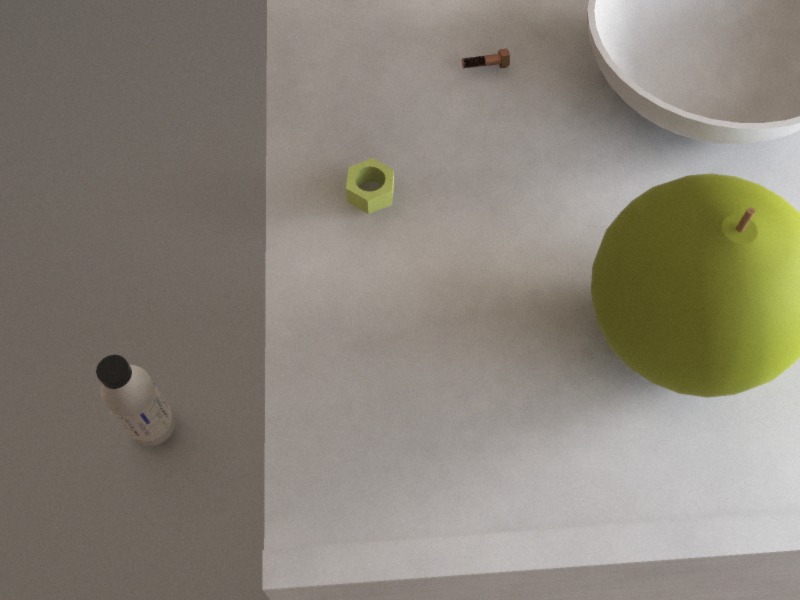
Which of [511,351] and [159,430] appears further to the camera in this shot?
[159,430]

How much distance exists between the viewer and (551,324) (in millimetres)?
340

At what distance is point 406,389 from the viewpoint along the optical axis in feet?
1.071

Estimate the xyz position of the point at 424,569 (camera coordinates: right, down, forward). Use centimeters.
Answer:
(0.8, 9.2, 29.4)

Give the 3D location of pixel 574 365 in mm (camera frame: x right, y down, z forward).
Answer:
(67, 25, 331)

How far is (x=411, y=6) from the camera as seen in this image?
0.425 meters

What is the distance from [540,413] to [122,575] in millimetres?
679

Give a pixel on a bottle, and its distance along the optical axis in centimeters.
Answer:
[135,401], 83.7 centimeters

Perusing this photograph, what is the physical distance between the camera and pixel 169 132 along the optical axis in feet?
3.733

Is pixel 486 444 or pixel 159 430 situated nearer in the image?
pixel 486 444

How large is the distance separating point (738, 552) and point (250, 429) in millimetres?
703

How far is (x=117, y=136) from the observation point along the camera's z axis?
3.724 ft

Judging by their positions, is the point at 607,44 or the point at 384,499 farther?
the point at 607,44

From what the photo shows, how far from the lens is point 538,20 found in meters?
0.420

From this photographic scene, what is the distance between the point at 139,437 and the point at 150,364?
0.101 metres

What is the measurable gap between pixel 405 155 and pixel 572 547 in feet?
0.592

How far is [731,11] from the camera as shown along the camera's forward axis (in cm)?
41.0

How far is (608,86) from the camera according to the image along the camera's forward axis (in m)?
0.399
